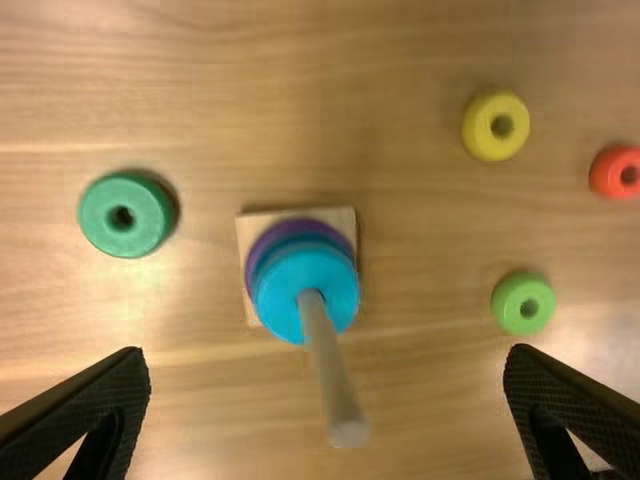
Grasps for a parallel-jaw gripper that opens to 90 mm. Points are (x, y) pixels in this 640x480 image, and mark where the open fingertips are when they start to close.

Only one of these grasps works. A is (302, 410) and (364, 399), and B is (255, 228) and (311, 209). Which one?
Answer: A

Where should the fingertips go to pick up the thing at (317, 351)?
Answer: [[284, 385], [375, 354]]

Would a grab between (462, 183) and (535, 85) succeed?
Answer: Yes

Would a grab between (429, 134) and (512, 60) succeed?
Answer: No

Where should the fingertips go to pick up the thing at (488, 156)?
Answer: [[485, 174], [491, 78]]

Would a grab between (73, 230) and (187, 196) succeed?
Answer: Yes

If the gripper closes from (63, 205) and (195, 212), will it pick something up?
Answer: Yes

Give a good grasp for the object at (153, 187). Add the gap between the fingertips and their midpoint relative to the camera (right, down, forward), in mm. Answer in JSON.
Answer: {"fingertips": [[93, 163], [166, 259]], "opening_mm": 80, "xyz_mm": [-132, -17, 269]}

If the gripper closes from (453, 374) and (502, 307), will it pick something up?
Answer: No

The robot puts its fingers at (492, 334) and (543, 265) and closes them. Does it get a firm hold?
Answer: Yes

